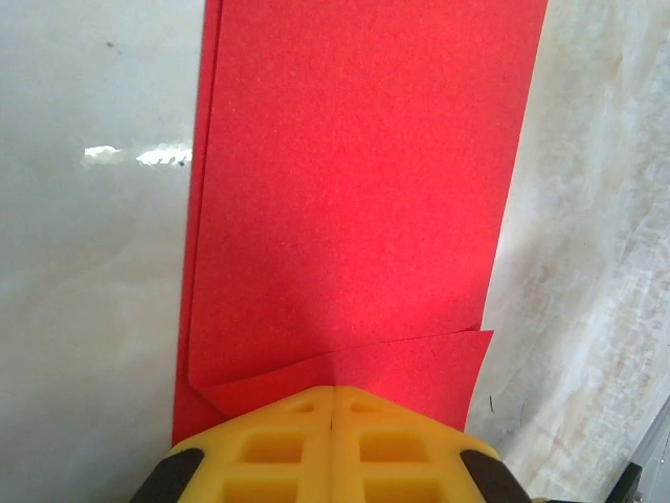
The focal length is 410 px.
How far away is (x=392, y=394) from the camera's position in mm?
109

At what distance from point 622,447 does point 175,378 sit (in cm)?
45.2

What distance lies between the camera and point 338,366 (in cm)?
9.3

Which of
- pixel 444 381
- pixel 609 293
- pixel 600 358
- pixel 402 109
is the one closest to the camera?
pixel 402 109

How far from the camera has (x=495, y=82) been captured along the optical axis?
107 millimetres

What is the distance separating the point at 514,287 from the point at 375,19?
0.341ft

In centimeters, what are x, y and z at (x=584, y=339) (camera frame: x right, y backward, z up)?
(13.4, -21.3, -4.4)

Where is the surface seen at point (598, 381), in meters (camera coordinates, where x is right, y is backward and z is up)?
(0.169, -0.256, -0.080)

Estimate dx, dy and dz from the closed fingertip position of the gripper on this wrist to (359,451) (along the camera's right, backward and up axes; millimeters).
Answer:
(4, 29, 3)

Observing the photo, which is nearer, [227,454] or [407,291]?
[227,454]

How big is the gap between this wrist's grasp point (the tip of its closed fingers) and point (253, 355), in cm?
2.7

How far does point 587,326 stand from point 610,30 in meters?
0.139

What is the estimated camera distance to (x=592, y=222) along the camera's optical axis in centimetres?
17.9

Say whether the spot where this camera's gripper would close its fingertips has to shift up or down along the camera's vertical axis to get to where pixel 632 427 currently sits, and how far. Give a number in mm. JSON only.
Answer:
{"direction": "down", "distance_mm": 128}

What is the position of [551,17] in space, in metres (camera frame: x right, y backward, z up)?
(0.064, -0.118, 0.069)

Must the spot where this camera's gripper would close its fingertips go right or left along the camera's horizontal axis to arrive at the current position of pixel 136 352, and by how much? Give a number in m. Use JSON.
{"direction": "left", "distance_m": 0.030}

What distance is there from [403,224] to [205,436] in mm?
60

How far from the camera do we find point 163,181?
0.060 metres

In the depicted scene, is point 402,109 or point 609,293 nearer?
point 402,109

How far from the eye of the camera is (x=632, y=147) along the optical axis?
19.2cm

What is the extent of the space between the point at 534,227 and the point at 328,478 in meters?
0.119

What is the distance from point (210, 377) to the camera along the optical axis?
73 mm

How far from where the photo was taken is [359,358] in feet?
0.319

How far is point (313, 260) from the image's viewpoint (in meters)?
0.082

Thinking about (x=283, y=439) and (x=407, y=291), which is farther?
(x=407, y=291)

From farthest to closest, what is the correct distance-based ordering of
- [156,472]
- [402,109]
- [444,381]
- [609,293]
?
[609,293] > [444,381] > [402,109] > [156,472]

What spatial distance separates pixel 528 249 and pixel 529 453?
11.7 cm
